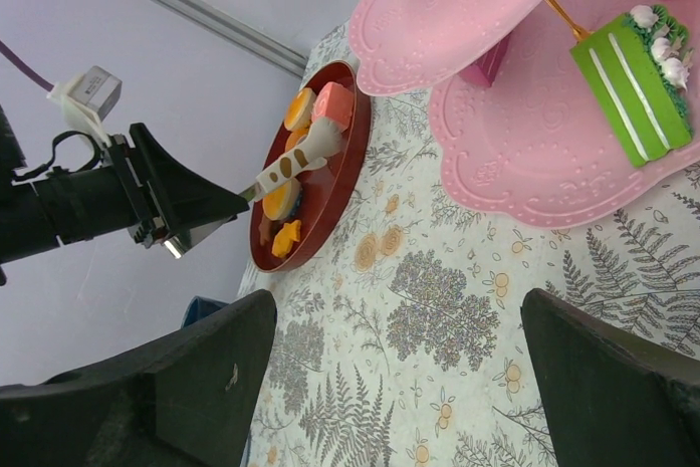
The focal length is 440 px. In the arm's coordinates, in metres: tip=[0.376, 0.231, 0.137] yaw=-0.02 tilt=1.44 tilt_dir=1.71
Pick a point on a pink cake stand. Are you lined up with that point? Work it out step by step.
Pink cake stand: at (536, 166)
Going straight down, the gripper lands at: (601, 357)
Error right in the image ≈ -0.013 m
Error up in the image ≈ 0.128 m
Image right, in the arm's axes = (cos(yaw), sin(yaw)) = (cos(-0.02), sin(-0.02)) = (1.000, -0.020)
Image up, in the arm's axes = (-sin(yaw), cos(yaw)) = (0.020, 1.000)
Move = error right × image right + error up × image up = -0.013 × (1.000, -0.020) + 0.128 × (0.020, 1.000) = (-0.010, 0.128) m
Target = tip + move = (0.376, 0.231) + (-0.010, 0.128) = (0.366, 0.359) m
Length of the move = √((-0.010)² + 0.128²) = 0.128 m
Lined up (within 0.02 m)? 0.128 ≥ 0.02, so no
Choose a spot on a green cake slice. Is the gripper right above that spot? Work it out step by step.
Green cake slice: at (635, 74)
Going straight down, the gripper lands at: (601, 357)
Error right in the image ≈ 0.068 m
Error up in the image ≈ 0.118 m
Image right, in the arm's axes = (cos(yaw), sin(yaw)) = (cos(-0.02), sin(-0.02)) = (1.000, -0.020)
Image up, in the arm's axes = (-sin(yaw), cos(yaw)) = (0.020, 1.000)
Move = error right × image right + error up × image up = 0.068 × (1.000, -0.020) + 0.118 × (0.020, 1.000) = (0.070, 0.117) m
Target = tip + move = (0.376, 0.231) + (0.070, 0.117) = (0.446, 0.348) m
Length of the move = √(0.070² + 0.117²) = 0.136 m
Lined up (within 0.02 m)? 0.136 ≥ 0.02, so no
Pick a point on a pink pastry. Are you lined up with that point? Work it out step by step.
Pink pastry: at (335, 99)
Going straight down, the gripper lands at: (601, 357)
Error right in the image ≈ -0.240 m
Error up in the image ≈ 0.355 m
Image right, in the arm's axes = (cos(yaw), sin(yaw)) = (cos(-0.02), sin(-0.02)) = (1.000, -0.020)
Image up, in the arm's axes = (-sin(yaw), cos(yaw)) = (0.020, 1.000)
Move = error right × image right + error up × image up = -0.240 × (1.000, -0.020) + 0.355 × (0.020, 1.000) = (-0.233, 0.360) m
Target = tip + move = (0.376, 0.231) + (-0.233, 0.360) = (0.143, 0.591) m
Length of the move = √((-0.233)² + 0.360²) = 0.429 m
Lined up (within 0.02 m)? 0.429 ≥ 0.02, so no
